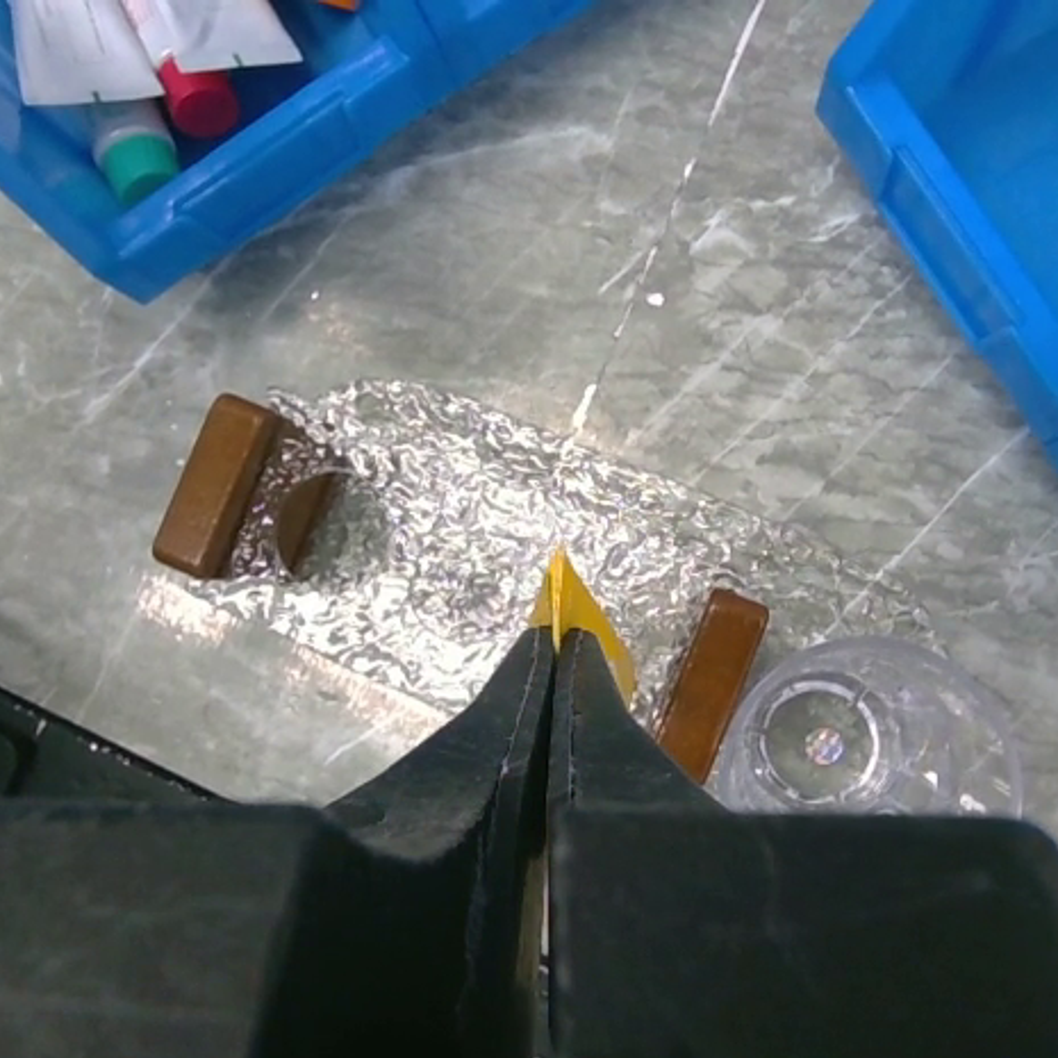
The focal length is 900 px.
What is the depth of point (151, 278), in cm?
34.1
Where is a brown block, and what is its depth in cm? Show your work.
Pixel: (717, 665)
Endpoints: (679, 673), (737, 695)
Size in the image = √((737 - 679)² + (695 - 673)²) = 62 px
Actual size ≈ 1.8 cm
Distance = focal length · actual size / size in the image = 900 · 1.8 / 62 = 26.1 cm
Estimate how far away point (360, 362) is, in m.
0.37
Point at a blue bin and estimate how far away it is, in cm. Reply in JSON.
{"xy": [383, 62], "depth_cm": 32.0}
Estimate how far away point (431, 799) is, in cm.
7.9
